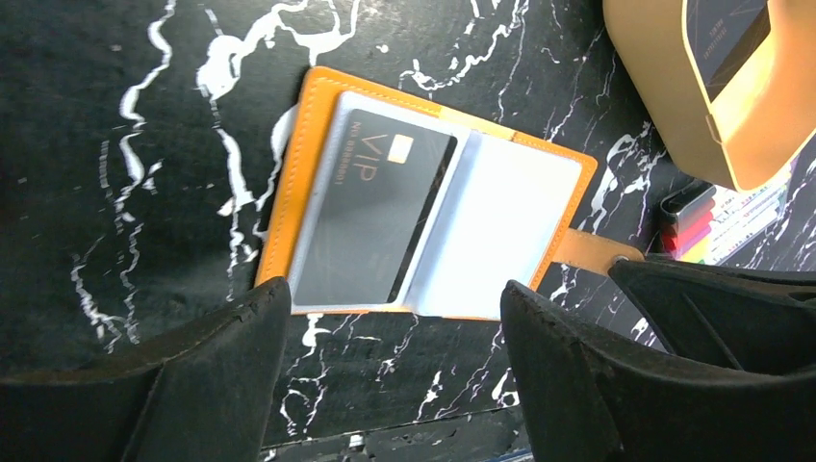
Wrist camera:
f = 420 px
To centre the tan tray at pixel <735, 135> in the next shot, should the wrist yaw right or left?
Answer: right
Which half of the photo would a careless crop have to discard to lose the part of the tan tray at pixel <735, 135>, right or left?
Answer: right
